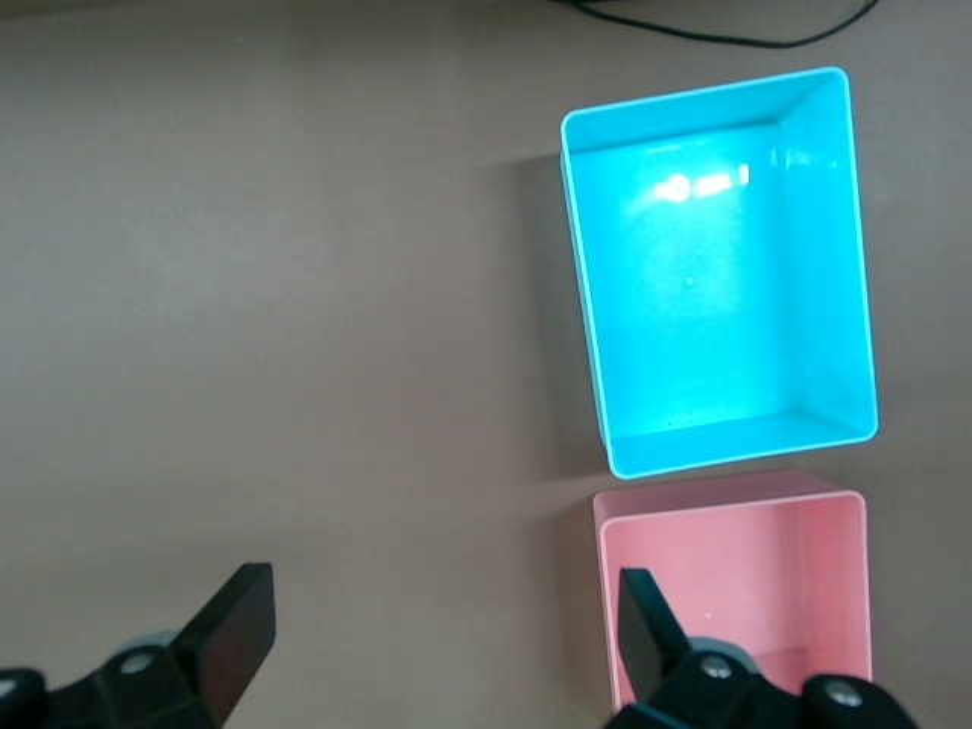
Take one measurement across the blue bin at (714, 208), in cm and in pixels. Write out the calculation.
True span ≈ 32.0 cm
Edge pixels: (699, 90), (753, 456)
Apparent span = √((753 - 699)² + (456 - 90)²) = 370 px
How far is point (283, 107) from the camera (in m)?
0.578
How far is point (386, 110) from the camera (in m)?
0.578
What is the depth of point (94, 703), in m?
0.098
